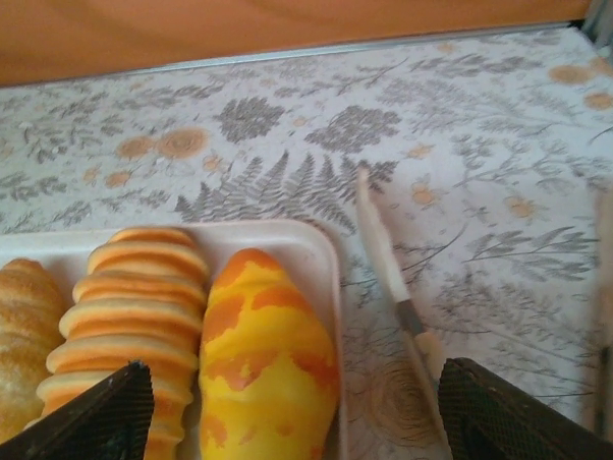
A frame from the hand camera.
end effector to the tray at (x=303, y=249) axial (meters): 0.14
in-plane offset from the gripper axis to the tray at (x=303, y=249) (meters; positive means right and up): (0.01, -0.04)
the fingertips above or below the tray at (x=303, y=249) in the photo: below
